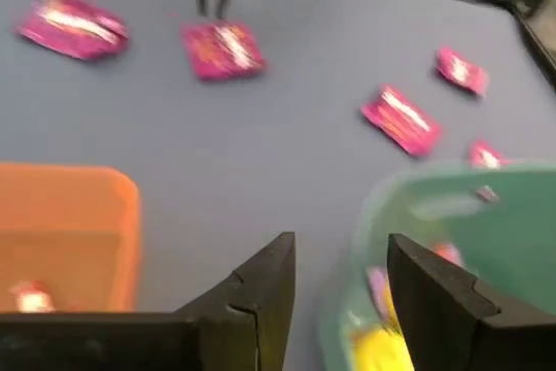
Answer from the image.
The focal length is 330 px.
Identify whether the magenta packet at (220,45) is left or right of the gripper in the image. Left.
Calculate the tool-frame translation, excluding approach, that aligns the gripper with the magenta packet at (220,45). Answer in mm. 106 mm left, 71 mm up.
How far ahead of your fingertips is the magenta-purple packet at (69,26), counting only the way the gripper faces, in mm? 229 mm.
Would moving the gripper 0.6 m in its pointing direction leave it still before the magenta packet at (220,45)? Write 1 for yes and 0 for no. 0
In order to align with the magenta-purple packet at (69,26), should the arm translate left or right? Left.
